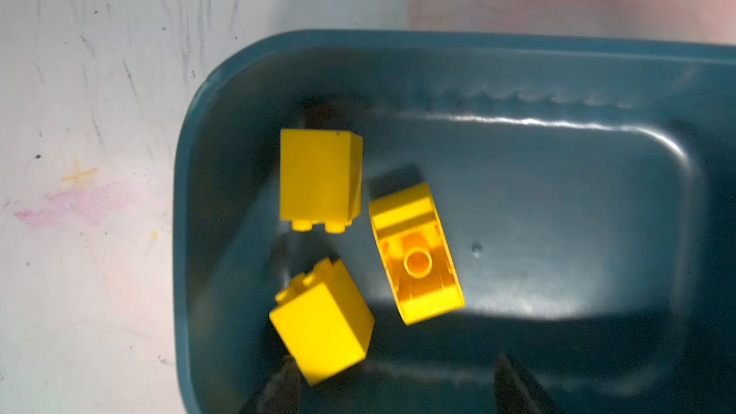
> Suppose you tipped the photo onto its side so its top edge faced right. Which of the yellow lego at (406, 224) or the yellow brick at (321, 316) would sit nearer the left edge?
the yellow brick
> If you spun the picture half a turn, which of the yellow brick at (321, 316) or the yellow lego at (406, 224) would sit higher in the frame?
the yellow brick
